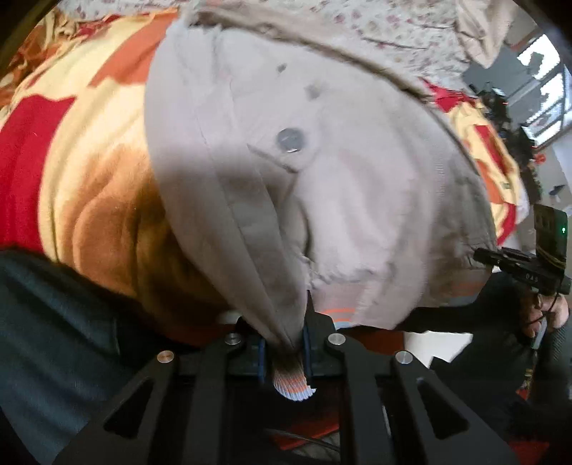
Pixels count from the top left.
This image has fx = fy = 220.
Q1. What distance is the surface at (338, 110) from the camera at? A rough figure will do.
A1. 157 mm

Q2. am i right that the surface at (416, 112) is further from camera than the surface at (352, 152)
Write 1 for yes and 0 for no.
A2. 1

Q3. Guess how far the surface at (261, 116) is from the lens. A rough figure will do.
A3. 114 mm

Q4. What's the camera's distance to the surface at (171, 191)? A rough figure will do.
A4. 78 mm

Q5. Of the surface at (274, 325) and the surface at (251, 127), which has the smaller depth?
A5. the surface at (274, 325)

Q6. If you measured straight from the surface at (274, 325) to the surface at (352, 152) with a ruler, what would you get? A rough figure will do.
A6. 114 mm

